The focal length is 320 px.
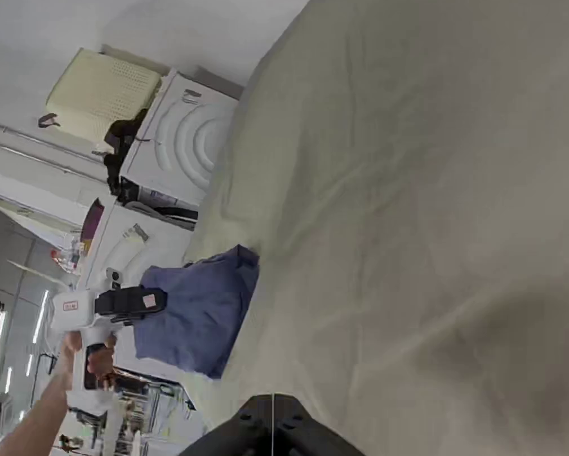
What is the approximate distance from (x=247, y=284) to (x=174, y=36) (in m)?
1.33

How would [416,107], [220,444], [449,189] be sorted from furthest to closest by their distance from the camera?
[416,107] > [449,189] > [220,444]

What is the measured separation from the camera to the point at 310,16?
0.75 metres

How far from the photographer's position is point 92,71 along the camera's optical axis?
4.012ft

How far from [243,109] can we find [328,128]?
31.88 inches

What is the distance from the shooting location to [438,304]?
14.7cm

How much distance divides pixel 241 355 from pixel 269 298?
0.08 m

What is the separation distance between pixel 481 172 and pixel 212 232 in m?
0.65

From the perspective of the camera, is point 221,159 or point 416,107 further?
point 221,159

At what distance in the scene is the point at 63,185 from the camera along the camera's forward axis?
173.3cm

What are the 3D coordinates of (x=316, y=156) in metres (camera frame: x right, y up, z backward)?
(0.035, 0.078, -0.346)

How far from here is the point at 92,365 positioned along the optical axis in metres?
0.43

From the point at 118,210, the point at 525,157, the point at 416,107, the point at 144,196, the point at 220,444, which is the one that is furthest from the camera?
the point at 144,196

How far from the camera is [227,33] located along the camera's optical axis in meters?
1.19

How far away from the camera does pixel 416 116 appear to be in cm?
21.2

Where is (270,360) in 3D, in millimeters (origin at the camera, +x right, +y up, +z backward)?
(-13, -124, -283)

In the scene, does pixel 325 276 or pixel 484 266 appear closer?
pixel 484 266

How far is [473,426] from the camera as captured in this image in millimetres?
102

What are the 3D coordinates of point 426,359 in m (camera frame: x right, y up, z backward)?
(0.071, -0.063, -0.140)

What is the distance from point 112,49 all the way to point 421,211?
1.76 m

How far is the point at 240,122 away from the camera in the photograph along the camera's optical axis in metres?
1.00

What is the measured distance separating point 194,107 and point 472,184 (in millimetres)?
1348

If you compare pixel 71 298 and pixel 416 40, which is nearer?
pixel 416 40
